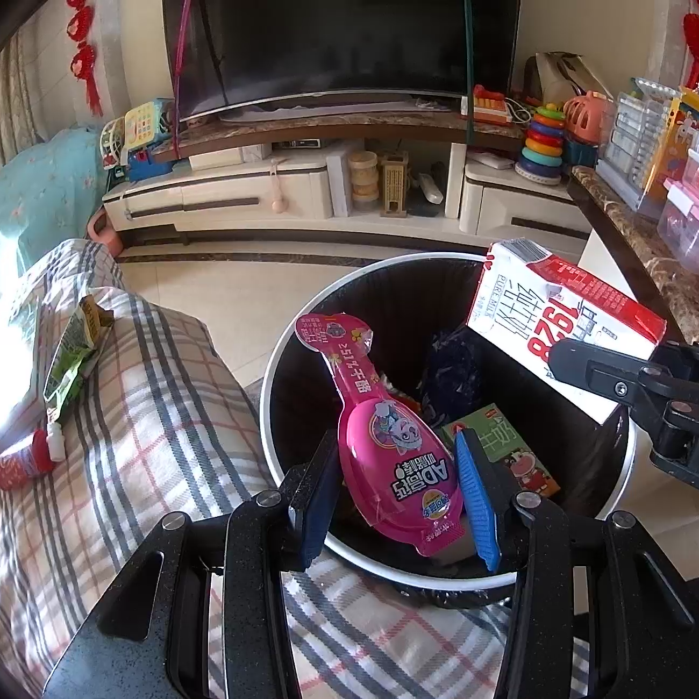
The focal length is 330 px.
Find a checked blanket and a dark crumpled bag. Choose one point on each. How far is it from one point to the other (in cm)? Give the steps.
Checked blanket: at (144, 408), depth ≈ 16.5 cm
Dark crumpled bag: at (451, 360), depth ≈ 24.9 cm
Gap in the image plane ≈ 20.4 cm
Depth gap = 24.9 − 16.5 = 8.4 cm
Total distance = √(gap in the image plane² + depth gap²) = √(20.4² + 8.4²) = 22.1 cm
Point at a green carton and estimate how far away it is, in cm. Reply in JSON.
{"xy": [499, 446], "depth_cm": 21.8}
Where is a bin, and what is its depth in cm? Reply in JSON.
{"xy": [285, 344], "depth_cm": 17.6}
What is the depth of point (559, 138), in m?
0.687
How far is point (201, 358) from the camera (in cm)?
23.5
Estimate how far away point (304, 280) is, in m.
0.993
